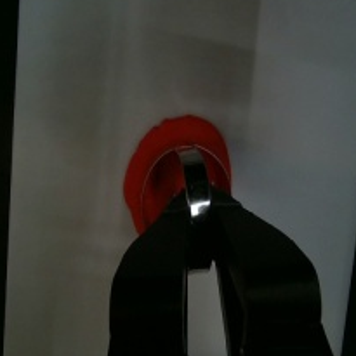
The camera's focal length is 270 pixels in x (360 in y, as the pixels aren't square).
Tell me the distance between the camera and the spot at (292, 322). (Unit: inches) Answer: Maybe 2.8 in.
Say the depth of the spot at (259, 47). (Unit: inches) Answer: The camera is 8.7 in from the spot at (259, 47).
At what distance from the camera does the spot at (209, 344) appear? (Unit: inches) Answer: Around 9.3 in.
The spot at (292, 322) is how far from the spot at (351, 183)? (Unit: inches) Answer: The distance is about 7.8 in.
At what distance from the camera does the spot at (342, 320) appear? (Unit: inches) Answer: The camera is 9.2 in from the spot at (342, 320).
